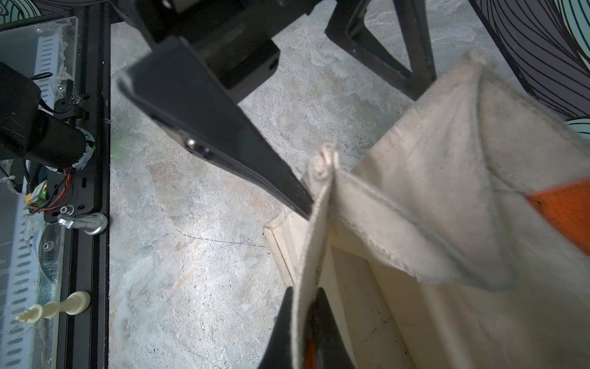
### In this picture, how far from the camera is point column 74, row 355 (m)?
roughly 0.258 metres

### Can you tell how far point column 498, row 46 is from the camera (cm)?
roughly 40.5 centimetres

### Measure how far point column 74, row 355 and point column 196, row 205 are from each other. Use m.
roughly 0.218 metres

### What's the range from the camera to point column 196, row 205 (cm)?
roughly 31.2 centimetres

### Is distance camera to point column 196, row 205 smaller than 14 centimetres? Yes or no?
no

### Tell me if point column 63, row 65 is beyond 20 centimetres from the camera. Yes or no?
yes

